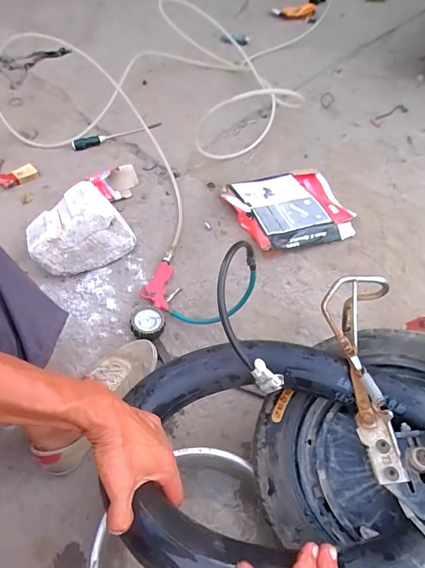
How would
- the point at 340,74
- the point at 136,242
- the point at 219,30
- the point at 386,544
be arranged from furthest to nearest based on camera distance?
the point at 219,30, the point at 340,74, the point at 136,242, the point at 386,544

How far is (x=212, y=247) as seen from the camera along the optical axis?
0.929m

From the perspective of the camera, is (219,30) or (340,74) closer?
(340,74)

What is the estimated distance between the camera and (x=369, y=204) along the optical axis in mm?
1008

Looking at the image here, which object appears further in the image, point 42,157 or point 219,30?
point 219,30

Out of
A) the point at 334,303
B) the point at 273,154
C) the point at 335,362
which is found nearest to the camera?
the point at 335,362

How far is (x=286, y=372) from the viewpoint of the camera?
50.1 centimetres

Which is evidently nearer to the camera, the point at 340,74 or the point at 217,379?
the point at 217,379

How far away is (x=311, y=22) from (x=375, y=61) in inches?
14.69

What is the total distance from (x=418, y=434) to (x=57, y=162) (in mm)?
1201

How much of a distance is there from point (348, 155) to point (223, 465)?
3.113 ft

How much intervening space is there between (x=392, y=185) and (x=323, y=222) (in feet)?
0.855

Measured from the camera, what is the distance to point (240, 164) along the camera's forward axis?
1.098 meters

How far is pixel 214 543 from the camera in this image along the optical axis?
0.365m

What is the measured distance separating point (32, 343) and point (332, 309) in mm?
595

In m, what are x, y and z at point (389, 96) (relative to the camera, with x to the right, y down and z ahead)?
(0.593, -0.626, 1.260)

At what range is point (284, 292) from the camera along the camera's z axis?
2.765ft

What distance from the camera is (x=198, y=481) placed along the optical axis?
569 mm

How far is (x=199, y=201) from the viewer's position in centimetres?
105.3

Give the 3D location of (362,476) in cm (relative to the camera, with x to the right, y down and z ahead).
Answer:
(18.7, 24.0, 46.2)

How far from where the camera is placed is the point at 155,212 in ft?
3.291

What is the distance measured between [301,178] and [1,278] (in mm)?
837

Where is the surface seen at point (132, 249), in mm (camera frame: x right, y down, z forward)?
(-196, -84, 905)
